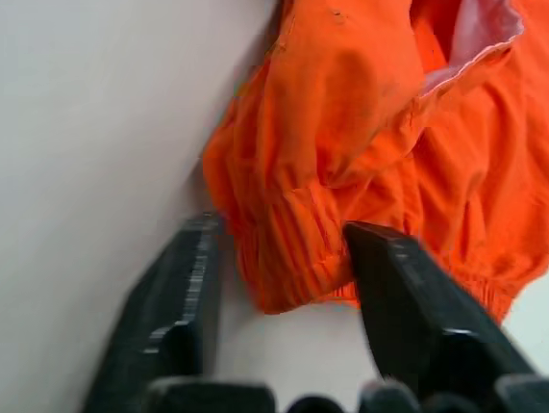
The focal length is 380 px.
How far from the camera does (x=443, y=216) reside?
16.5 cm

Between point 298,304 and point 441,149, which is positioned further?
point 441,149

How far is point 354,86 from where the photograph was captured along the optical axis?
0.308 ft

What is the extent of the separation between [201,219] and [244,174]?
1.9 centimetres

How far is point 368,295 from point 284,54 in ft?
0.199

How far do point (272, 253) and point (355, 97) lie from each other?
45 mm

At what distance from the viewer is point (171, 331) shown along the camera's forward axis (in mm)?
61

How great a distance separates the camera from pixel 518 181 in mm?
218

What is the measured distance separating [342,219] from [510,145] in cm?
13.7

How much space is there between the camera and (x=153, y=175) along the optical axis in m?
0.120

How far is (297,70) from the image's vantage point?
3.59 inches

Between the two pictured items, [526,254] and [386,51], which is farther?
[526,254]

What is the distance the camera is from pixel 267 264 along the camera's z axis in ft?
0.334

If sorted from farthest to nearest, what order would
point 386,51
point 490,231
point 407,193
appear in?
point 490,231 → point 407,193 → point 386,51

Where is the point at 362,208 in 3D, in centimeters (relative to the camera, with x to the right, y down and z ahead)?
(3.0, 0.1, 13.3)

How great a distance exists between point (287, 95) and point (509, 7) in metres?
0.122

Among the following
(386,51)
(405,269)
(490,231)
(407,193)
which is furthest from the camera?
(490,231)

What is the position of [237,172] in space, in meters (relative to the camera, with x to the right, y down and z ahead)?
(-0.010, -0.009, 0.105)

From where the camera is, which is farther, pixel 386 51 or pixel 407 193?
pixel 407 193

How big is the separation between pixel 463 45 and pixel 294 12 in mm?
101

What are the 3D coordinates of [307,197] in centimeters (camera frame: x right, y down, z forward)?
(0.8, -0.2, 9.5)

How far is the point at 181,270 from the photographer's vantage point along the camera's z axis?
7.1 centimetres

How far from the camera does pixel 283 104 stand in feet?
0.303
